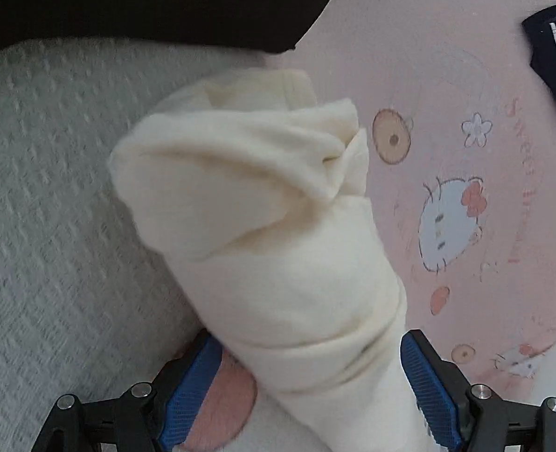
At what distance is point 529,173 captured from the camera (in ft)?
1.204

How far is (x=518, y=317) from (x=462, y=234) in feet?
0.949

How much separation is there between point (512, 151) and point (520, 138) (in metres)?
0.030

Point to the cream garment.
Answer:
(286,262)

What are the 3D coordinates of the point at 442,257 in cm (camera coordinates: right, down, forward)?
(28.3, 5.1, 43.7)

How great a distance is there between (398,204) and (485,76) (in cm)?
27.9

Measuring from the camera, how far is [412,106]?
33.3 centimetres

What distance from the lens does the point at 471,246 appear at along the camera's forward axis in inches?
17.36

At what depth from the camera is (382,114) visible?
0.316 m

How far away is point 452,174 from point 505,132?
139mm

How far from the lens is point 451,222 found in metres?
0.415

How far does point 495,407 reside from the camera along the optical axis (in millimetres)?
52

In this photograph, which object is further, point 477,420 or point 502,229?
point 502,229

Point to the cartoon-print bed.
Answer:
(476, 90)

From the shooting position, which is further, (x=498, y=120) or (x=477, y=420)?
(x=498, y=120)

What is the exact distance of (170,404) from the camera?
0.224 ft

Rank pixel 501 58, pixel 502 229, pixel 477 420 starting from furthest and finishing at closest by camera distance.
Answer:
pixel 502 229 → pixel 501 58 → pixel 477 420

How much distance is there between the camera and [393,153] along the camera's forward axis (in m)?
0.334

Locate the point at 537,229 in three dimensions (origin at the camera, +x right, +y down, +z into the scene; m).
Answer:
(0.509, -0.008, 0.399)
